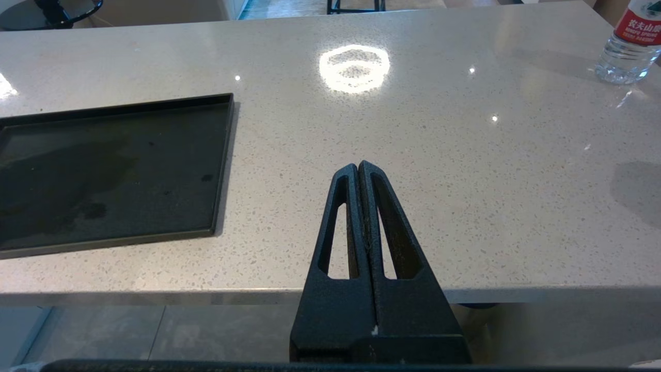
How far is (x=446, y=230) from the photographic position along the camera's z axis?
34.4 cm

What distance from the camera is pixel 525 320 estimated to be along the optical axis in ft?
2.683

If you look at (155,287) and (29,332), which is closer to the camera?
(155,287)

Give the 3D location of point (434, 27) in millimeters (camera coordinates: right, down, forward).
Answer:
(196, -309, 620)

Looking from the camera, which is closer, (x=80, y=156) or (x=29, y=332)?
(x=80, y=156)

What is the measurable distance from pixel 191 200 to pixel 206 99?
18.6cm

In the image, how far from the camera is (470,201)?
36.5cm

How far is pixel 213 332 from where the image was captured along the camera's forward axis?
1084 mm

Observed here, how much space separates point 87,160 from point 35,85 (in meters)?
0.271

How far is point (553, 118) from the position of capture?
0.442 m

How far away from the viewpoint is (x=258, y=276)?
1.057 ft

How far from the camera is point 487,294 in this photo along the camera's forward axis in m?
0.310

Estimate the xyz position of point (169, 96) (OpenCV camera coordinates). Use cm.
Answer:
(-25.9, -15.1, 52.5)

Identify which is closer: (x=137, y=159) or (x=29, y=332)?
(x=137, y=159)

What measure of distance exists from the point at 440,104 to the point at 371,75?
0.406ft

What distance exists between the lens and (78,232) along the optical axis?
14.43 inches

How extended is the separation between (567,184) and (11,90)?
2.814 feet

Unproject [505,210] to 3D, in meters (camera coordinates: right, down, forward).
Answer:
(0.189, 0.021, 0.356)

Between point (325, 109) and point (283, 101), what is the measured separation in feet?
0.223

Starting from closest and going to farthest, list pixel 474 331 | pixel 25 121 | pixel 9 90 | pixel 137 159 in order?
pixel 137 159, pixel 25 121, pixel 9 90, pixel 474 331

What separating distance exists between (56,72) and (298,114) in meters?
0.484

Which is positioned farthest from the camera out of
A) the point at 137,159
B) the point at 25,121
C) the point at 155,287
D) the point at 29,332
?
the point at 29,332

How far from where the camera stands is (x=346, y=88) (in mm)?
513
